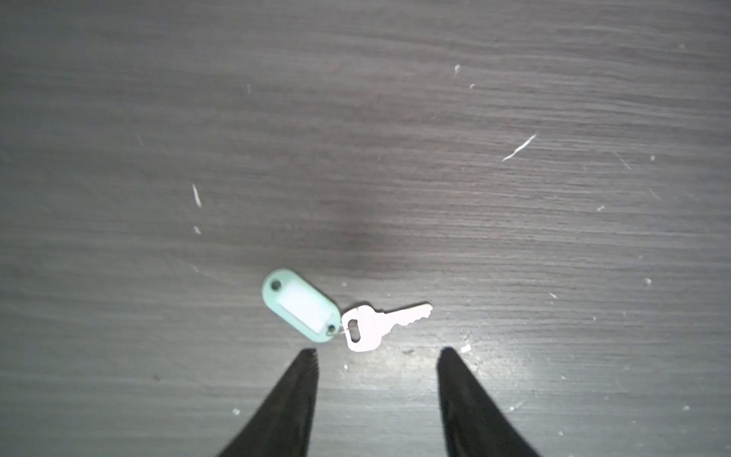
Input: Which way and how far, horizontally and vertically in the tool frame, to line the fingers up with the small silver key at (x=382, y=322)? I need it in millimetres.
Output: right: 6, then down: 32
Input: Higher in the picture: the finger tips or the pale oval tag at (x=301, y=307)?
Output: the pale oval tag at (x=301, y=307)
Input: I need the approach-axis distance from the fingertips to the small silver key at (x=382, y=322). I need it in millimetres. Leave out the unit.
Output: 48
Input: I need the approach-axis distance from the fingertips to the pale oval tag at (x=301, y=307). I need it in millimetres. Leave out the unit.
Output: 49
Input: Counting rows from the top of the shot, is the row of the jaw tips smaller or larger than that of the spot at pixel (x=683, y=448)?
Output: smaller
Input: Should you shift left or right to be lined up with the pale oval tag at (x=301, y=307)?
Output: left
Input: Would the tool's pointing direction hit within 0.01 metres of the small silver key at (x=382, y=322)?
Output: no
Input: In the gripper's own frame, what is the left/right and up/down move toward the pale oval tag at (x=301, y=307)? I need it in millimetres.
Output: left: 41, then down: 21
